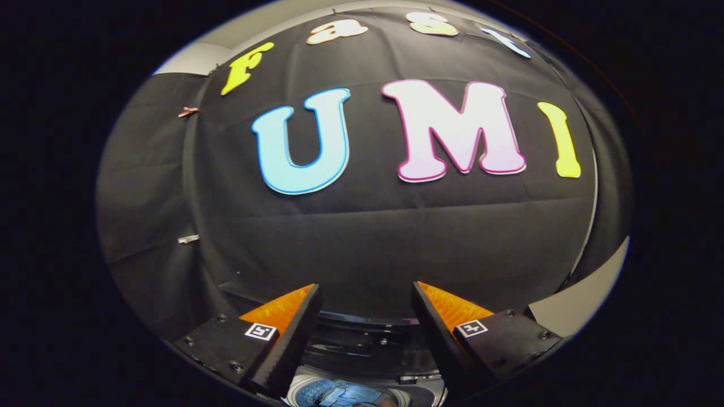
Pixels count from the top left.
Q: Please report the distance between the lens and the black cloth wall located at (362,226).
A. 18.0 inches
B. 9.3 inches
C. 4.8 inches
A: A
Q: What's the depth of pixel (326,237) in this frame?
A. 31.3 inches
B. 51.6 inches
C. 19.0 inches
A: C
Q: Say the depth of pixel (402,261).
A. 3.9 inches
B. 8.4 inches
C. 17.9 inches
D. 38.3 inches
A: C
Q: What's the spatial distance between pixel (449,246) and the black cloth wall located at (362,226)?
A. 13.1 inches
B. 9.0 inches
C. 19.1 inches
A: B
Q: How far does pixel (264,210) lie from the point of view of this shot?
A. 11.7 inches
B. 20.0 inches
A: B
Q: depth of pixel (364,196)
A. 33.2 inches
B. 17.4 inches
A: B
